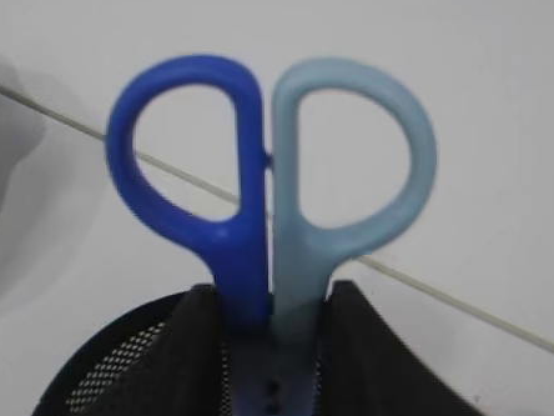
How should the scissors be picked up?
By the handles, blades closed.
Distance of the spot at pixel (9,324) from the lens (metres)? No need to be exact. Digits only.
0.27
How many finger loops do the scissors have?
There are two finger loops.
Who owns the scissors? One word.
Unknown
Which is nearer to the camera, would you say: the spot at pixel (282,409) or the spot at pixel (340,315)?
spot at pixel (340,315)
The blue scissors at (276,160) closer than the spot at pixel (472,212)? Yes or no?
yes
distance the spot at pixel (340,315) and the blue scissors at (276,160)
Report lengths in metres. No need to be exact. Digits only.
0.03
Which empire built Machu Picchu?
The Inca Empire
